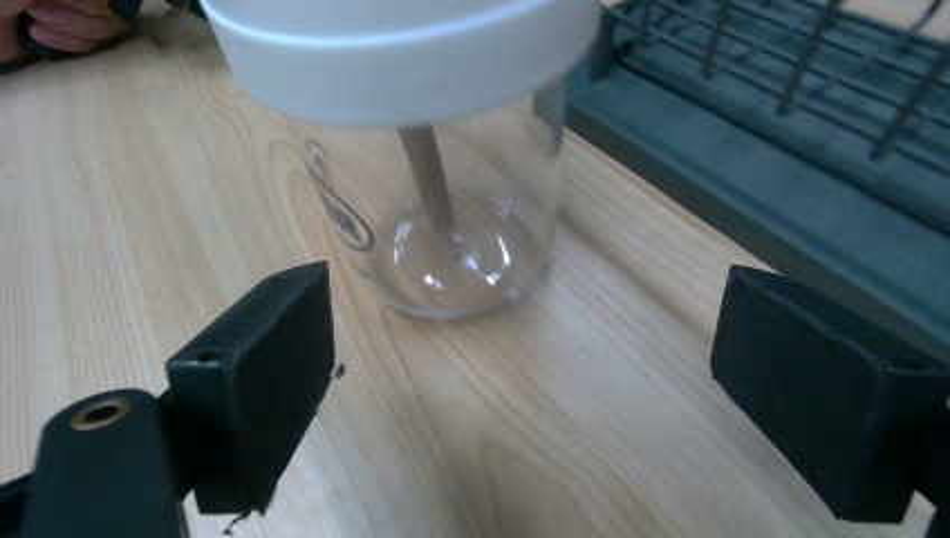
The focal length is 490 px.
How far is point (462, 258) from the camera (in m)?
0.133
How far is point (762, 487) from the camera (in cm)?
12.4
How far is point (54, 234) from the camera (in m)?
0.207
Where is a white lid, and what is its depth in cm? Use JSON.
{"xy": [348, 61], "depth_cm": 8.1}
